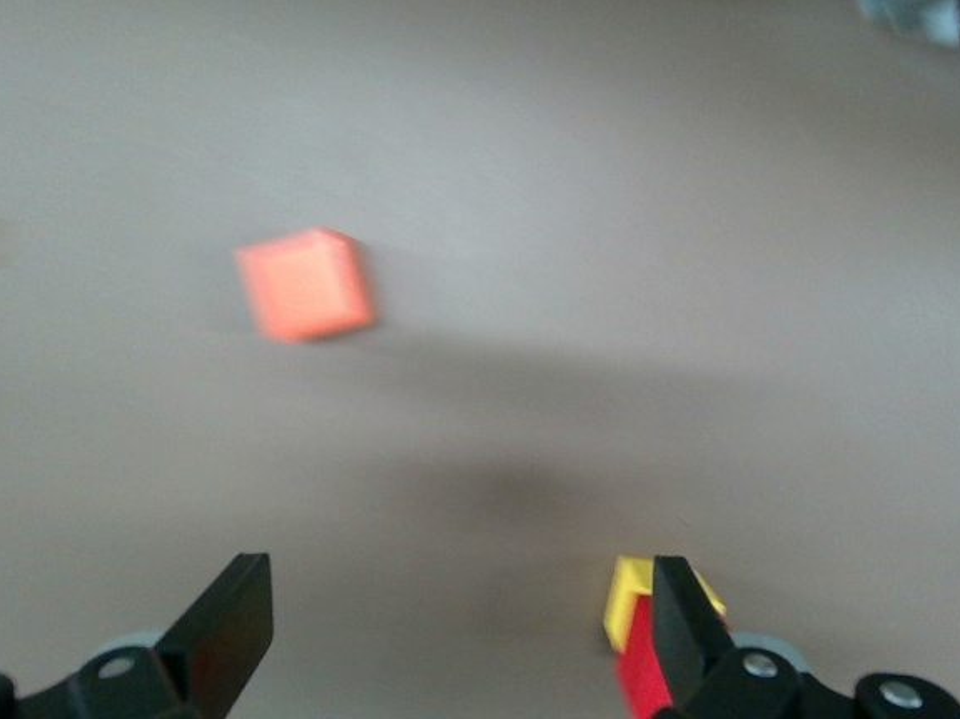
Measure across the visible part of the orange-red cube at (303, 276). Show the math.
Physical size ≈ 5.5 cm
Opposite edges: (292, 235), (319, 337)
Size in pixels = √((319 - 292)² + (337 - 235)²) = 106 px
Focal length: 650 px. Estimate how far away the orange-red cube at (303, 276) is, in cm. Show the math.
Depth = focal length × physical size / size in pixels = 650 × 5.5 / 106 = 33.7 cm
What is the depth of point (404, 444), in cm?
40.2
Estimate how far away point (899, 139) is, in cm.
40.5
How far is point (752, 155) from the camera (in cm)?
40.0
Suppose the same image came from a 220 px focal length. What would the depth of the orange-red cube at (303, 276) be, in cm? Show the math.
Depth = focal length × physical size / size in pixels = 220 × 5.5 / 106 = 11.4 cm
